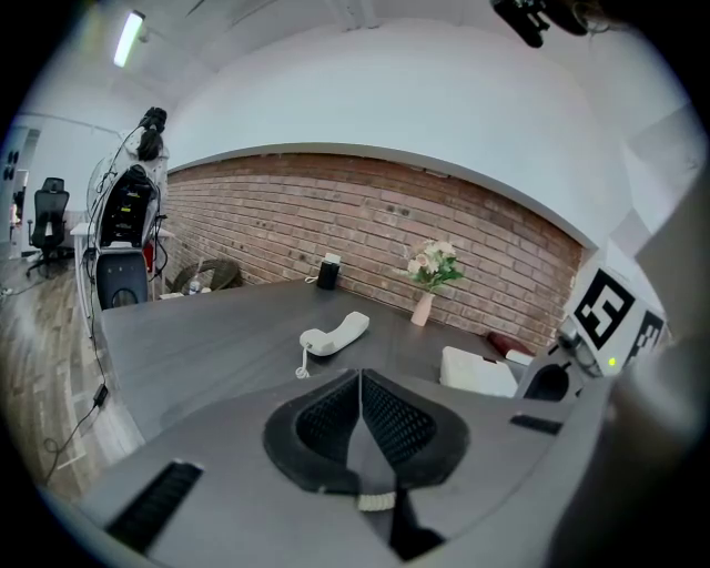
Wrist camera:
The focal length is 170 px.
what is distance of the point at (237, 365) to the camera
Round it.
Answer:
about 19 cm
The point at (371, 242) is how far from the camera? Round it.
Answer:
about 79 cm
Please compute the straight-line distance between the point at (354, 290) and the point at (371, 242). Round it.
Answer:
about 25 cm
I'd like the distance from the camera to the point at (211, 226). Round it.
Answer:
about 108 cm
